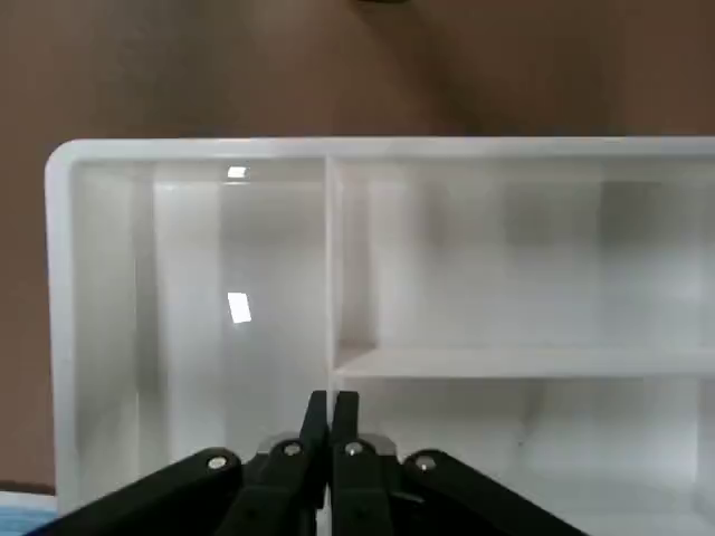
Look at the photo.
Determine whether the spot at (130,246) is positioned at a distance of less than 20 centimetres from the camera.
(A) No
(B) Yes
(B) Yes
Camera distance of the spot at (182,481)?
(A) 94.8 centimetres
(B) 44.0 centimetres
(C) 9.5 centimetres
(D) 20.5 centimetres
(C) 9.5 centimetres
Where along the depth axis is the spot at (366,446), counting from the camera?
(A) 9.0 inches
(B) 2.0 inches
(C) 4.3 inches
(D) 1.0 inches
(C) 4.3 inches
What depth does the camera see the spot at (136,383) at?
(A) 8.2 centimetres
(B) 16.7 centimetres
(B) 16.7 centimetres
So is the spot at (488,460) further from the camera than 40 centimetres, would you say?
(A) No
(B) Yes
(A) No
